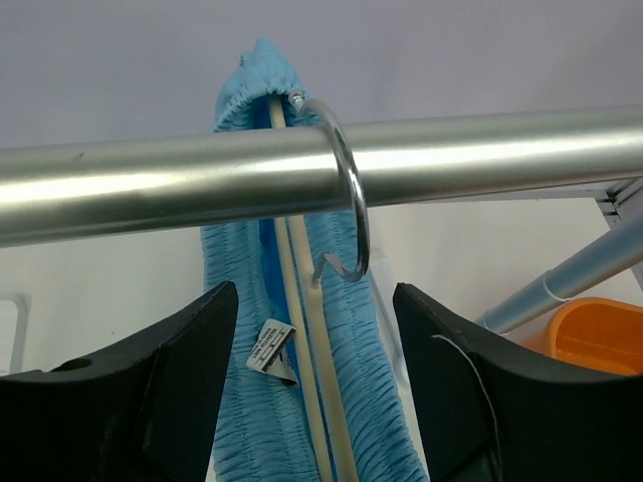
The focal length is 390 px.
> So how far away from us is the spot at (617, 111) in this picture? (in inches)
Roughly 4.0 in
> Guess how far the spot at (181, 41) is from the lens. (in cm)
Roughly 39.1 cm
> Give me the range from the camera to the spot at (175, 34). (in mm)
Roughly 383 mm
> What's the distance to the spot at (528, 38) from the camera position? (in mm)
Roughly 438 mm
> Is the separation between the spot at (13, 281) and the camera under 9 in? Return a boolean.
False
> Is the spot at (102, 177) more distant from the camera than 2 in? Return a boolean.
True
